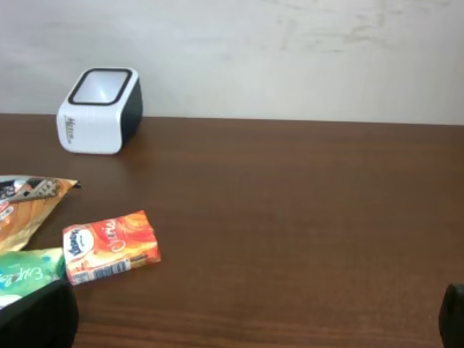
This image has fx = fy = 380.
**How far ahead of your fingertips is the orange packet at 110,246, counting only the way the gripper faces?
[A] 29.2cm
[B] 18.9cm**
[B]

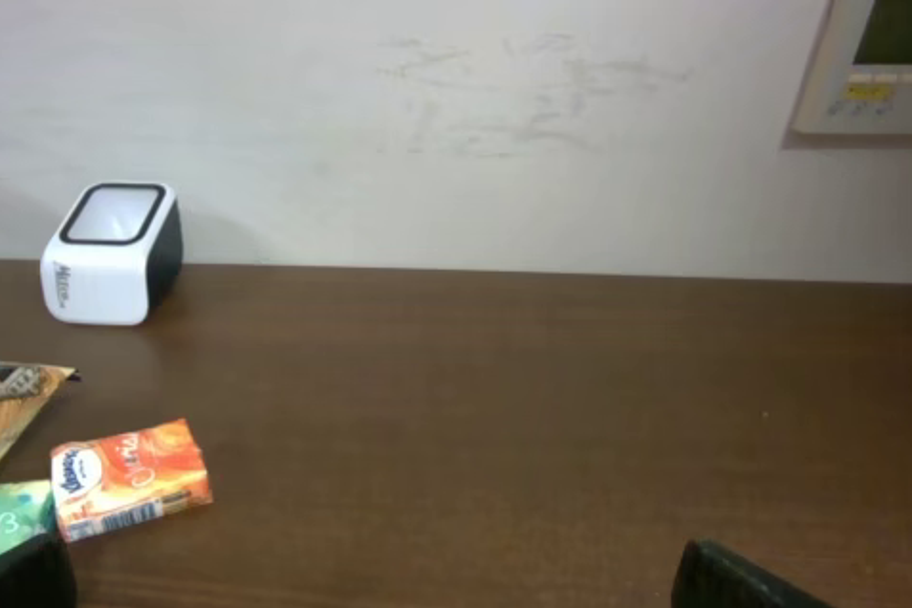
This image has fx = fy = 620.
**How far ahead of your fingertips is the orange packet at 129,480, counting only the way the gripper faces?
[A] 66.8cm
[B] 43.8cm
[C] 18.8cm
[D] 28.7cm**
[C]

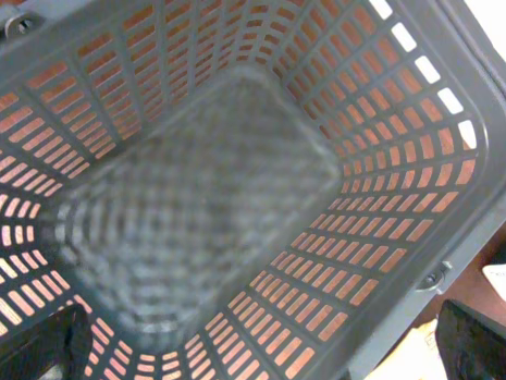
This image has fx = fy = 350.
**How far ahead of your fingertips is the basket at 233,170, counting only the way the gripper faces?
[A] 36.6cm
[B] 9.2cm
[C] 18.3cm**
[A]

